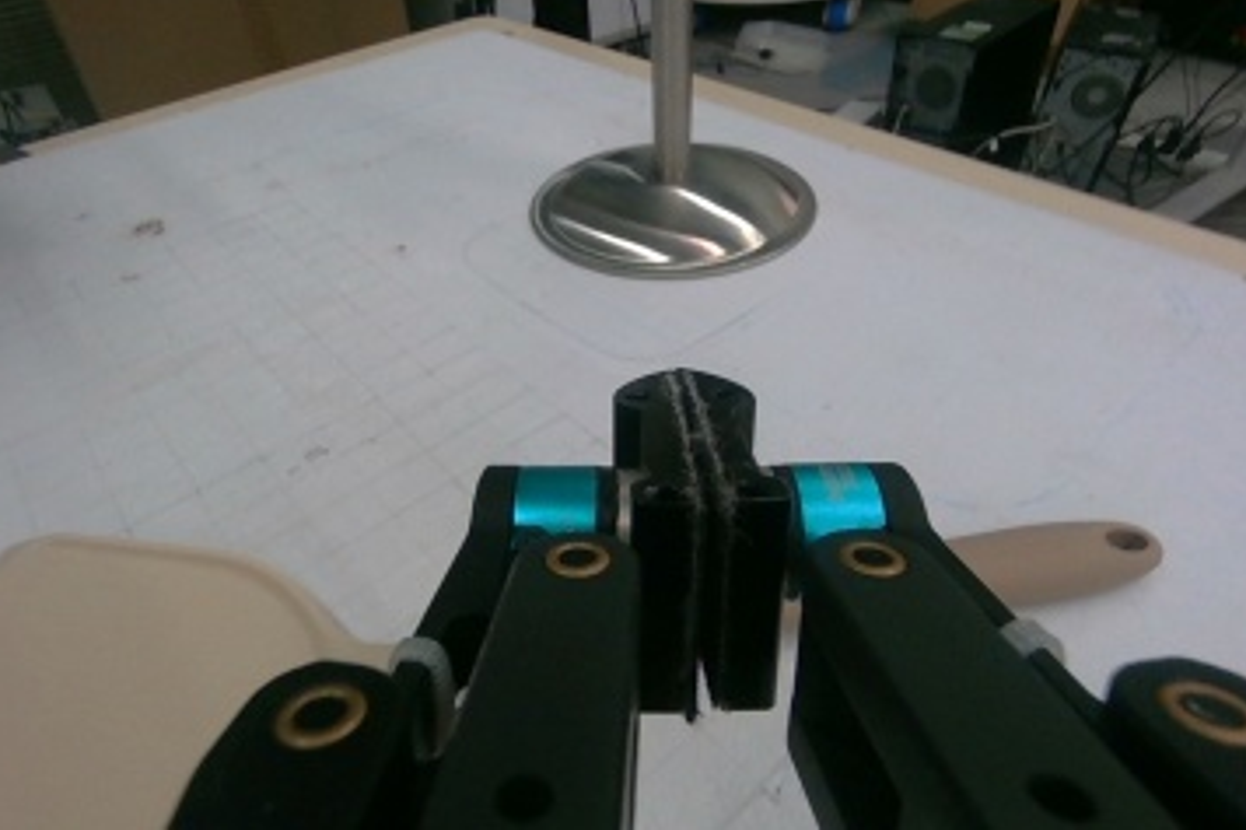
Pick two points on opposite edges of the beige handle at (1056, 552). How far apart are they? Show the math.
True span ≈ 2.1 cm
Edge pixels: (1051, 521), (1064, 597)
Span in the image = √((1064 − 1051)² + (597 − 521)²) = 77 px
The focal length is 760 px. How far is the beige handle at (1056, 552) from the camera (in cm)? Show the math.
Depth = focal length × true span ÷ span in the image = 760 × 2.1 ÷ 77 = 20.7 cm
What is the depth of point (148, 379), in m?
0.316
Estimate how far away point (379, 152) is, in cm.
48.1
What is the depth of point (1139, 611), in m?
0.206
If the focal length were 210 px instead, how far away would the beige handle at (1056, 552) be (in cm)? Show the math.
Depth = focal length × true span ÷ span in the image = 210 × 2.1 ÷ 77 = 5.7 cm
